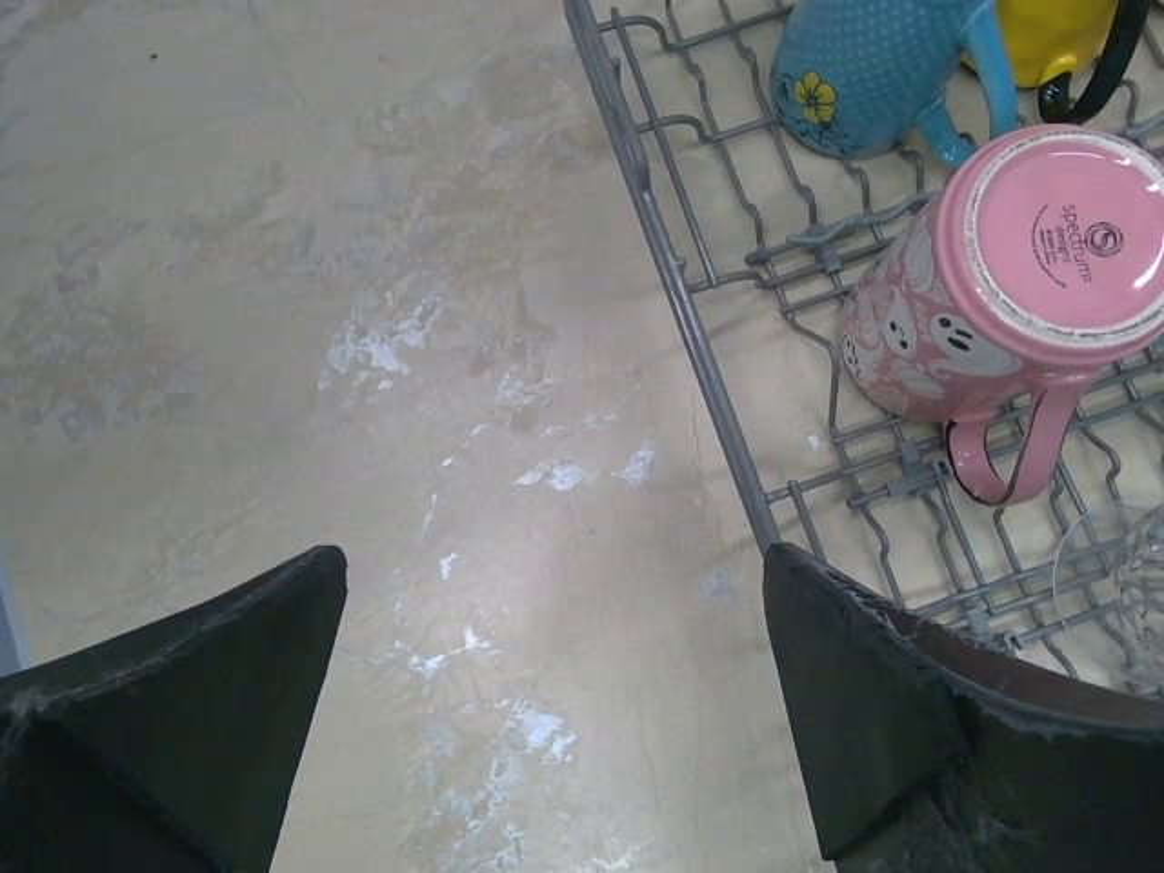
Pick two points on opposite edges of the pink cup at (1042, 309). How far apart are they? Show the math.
Real size ≈ 7.8 cm
Edge pixels: (928, 208), (1105, 365)
Size in the image = √((1105 - 928)² + (365 - 208)²) = 237 px
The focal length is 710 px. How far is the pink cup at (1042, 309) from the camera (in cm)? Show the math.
Distance = focal length × real size / size in the image = 710 × 7.8 / 237 = 23.4 cm
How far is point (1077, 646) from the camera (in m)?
0.328
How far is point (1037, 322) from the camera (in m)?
0.228
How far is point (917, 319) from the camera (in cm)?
26.4
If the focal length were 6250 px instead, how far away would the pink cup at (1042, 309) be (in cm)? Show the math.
Distance = focal length × real size / size in the image = 6250 × 7.8 / 237 = 205.7 cm
